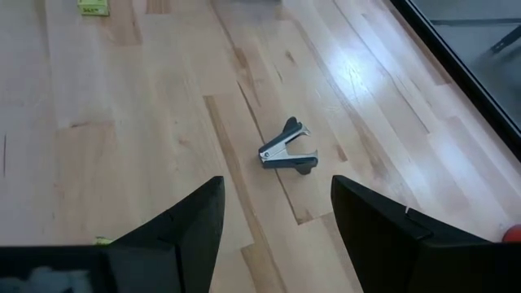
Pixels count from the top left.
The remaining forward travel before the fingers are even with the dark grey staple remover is 5.4 in.
